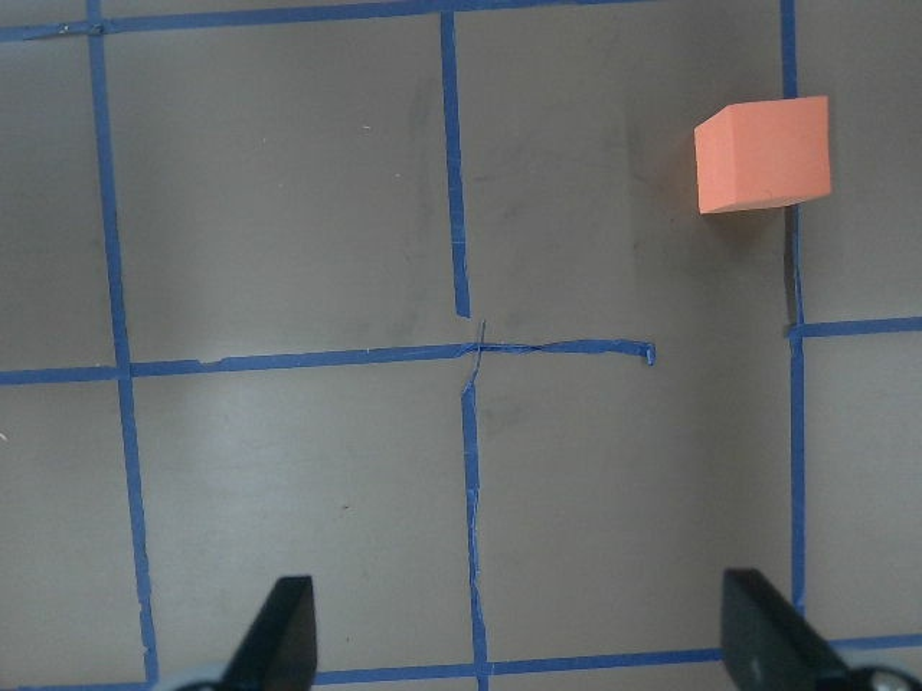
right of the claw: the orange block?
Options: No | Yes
Yes
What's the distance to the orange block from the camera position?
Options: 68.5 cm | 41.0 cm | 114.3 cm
41.0 cm
